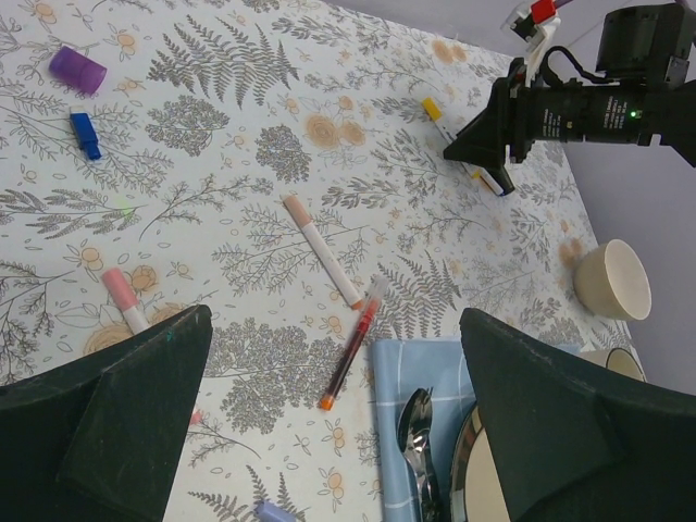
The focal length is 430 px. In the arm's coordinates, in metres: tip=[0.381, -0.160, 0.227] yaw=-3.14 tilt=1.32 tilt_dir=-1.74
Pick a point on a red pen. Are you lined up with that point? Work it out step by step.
Red pen: pixel (377, 287)
Where the gripper would land, going straight down: (184, 380)
Gap right in the picture ≈ 0.170 m
Gap up in the picture ≈ 0.102 m
Picture right, in the arm's axes = (cos(yaw), sin(yaw)) = (cos(-3.14), sin(-3.14)) = (-1.000, -0.002)
Picture up, in the arm's axes = (-sin(yaw), cos(yaw)) = (0.002, -1.000)
Move = gap right × picture right + gap up × picture up = 0.170 × (-1.000, -0.002) + 0.102 × (0.002, -1.000) = (-0.170, -0.102) m
Goal = tip + move = (0.381, -0.160) + (-0.170, -0.102) = (0.211, -0.262) m
Length of the move = √((-0.170)² + (-0.102)²) = 0.198 m
Lined up (within 0.02 m)? 0.198 ≥ 0.02, so no
